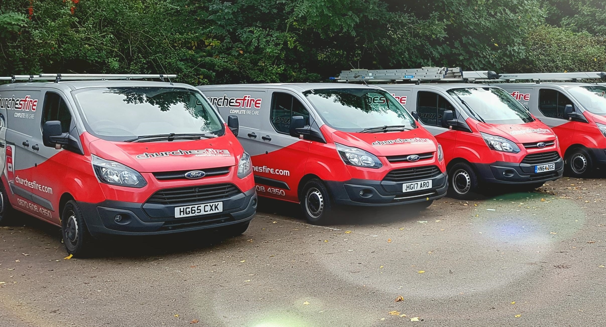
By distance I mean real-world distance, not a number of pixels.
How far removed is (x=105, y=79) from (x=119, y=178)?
3721 millimetres

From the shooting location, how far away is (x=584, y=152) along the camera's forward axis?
12859 millimetres

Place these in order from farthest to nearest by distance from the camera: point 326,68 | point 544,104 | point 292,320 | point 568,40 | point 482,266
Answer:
1. point 568,40
2. point 326,68
3. point 544,104
4. point 482,266
5. point 292,320

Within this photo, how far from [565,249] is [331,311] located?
327 cm

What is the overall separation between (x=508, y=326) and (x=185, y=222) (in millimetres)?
3508

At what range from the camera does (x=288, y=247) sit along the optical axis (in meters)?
7.57

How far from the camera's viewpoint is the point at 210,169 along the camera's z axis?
278 inches

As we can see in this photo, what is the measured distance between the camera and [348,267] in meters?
6.61

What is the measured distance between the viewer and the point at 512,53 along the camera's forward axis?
61.7ft

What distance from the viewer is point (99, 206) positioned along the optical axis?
6680 millimetres

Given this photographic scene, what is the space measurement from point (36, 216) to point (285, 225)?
3.19m

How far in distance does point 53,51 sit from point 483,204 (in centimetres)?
790

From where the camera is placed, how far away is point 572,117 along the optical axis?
12914mm

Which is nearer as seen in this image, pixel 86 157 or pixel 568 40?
pixel 86 157

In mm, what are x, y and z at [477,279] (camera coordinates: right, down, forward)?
(1631, 1086, 6086)

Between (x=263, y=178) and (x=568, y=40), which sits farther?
(x=568, y=40)

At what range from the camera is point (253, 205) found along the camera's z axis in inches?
296

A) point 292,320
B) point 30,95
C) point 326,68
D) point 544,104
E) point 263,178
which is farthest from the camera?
point 326,68

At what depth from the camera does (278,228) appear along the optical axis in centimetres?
873

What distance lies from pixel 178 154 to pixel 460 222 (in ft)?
13.3

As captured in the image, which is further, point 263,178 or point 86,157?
point 263,178

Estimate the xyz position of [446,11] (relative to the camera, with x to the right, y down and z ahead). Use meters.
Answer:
(3.83, -4.08, 17.39)

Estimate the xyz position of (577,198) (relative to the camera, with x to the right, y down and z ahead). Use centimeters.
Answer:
(447, 58, 1060)
